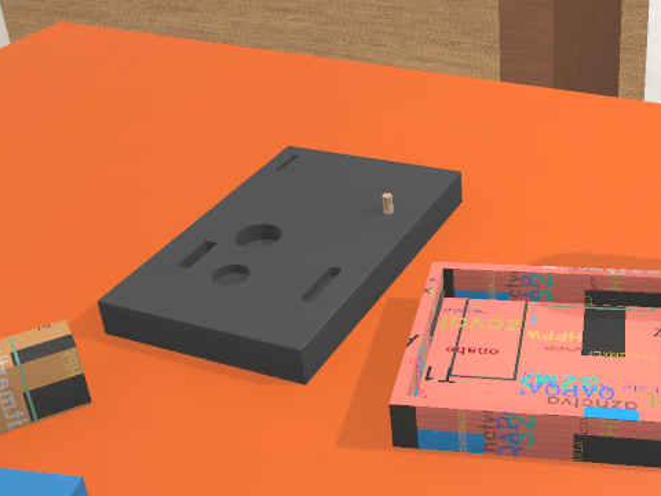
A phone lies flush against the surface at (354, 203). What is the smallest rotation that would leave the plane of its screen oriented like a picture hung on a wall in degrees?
90
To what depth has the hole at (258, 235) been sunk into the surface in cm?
1
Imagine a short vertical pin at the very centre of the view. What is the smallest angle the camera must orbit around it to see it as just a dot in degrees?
60
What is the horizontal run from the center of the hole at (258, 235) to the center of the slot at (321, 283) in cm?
7
